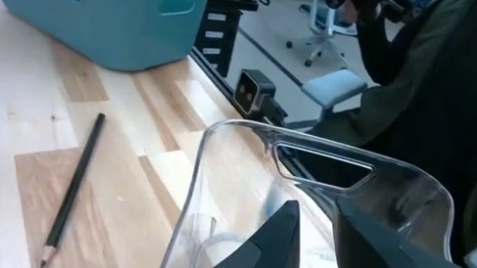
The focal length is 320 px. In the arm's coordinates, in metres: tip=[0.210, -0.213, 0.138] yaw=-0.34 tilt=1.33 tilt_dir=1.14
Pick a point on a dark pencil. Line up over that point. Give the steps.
Dark pencil: pixel (71, 194)
Going straight down, the gripper lands: below the picture
Offset right in the picture ≈ -0.143 m
Offset up in the picture ≈ 0.110 m
Picture right, in the arm's axes = (cos(yaw), sin(yaw)) = (cos(-0.34), sin(-0.34)) = (0.943, -0.333)
Picture up, in the arm's axes = (-sin(yaw), cos(yaw)) = (0.333, 0.943)
Move = offset right × picture right + offset up × picture up = -0.143 × (0.943, -0.333) + 0.110 × (0.333, 0.943) = (-0.098, 0.151) m
Goal = tip + move = (0.210, -0.213) + (-0.098, 0.151) = (0.112, -0.062) m
Length of the move = √((-0.098)² + 0.151²) = 0.180 m
Lined up before moving (within 0.02 m)? 0.180 ≥ 0.02, so no
